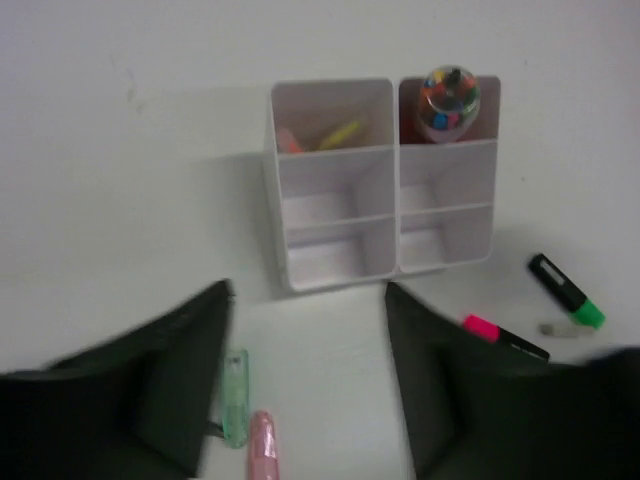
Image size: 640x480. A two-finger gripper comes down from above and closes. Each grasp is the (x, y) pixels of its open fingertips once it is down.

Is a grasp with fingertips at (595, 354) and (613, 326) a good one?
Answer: No

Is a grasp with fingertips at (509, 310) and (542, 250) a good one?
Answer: No

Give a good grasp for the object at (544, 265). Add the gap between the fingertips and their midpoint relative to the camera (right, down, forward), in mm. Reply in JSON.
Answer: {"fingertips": [[553, 305], [573, 279]], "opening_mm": 44, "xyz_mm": [277, 60, 449]}

